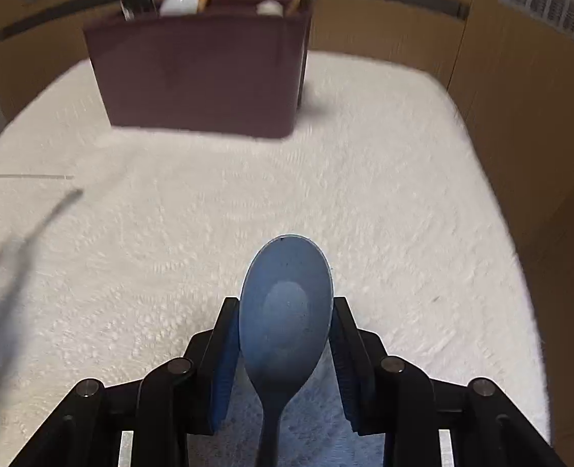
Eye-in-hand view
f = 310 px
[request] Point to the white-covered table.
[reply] 388,210
